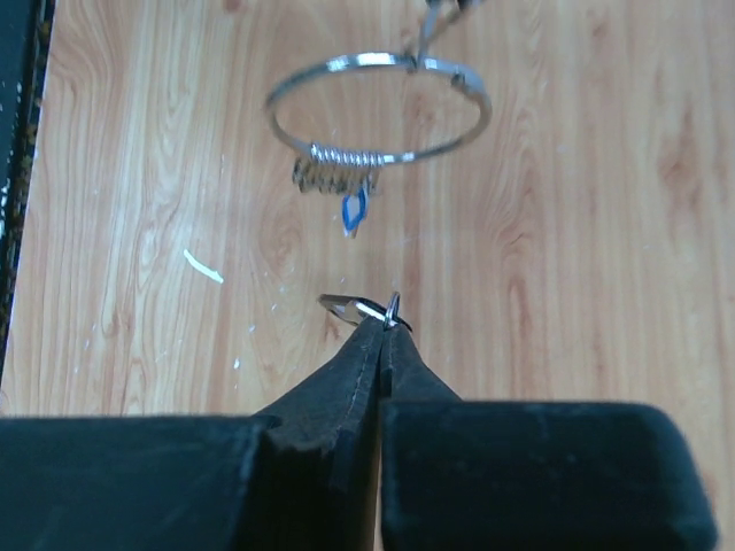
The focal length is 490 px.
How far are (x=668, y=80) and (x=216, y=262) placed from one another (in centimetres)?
48.4

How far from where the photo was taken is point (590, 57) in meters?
0.469

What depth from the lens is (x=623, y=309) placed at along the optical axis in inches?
17.12

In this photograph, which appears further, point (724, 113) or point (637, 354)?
point (724, 113)

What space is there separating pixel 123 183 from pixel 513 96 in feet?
1.082

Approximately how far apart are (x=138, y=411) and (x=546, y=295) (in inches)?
12.76

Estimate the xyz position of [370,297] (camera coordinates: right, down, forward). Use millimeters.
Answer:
(3, 17, 380)

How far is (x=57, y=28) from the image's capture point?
0.356 metres

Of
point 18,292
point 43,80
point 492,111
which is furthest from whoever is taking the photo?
point 492,111

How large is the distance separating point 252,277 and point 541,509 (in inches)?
13.61

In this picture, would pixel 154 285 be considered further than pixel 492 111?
No

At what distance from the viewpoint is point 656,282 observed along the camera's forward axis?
1.471 ft

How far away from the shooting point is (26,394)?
32.0 centimetres

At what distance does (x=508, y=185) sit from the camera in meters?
0.424

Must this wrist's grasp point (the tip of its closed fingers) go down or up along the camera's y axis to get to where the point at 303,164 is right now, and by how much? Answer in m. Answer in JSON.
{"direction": "up", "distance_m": 0.102}

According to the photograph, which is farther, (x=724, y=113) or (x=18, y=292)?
(x=724, y=113)

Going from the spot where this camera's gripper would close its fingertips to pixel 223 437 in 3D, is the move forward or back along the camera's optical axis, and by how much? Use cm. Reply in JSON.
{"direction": "back", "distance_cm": 11.5}

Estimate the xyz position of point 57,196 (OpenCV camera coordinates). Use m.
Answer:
(-0.204, -0.052, 0.340)

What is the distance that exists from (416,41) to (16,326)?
1.197 feet

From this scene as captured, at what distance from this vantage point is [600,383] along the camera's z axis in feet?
1.370

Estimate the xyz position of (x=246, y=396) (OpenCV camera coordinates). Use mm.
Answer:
(-83, 84, 349)

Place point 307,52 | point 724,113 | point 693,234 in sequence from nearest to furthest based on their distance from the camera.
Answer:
point 307,52 < point 693,234 < point 724,113

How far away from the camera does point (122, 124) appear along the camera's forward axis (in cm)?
35.6

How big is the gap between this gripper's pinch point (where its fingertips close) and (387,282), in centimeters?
23.6

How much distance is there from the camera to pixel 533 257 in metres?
0.420

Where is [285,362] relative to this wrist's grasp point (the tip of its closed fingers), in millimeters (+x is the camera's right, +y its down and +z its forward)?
(-63, 45, 209)
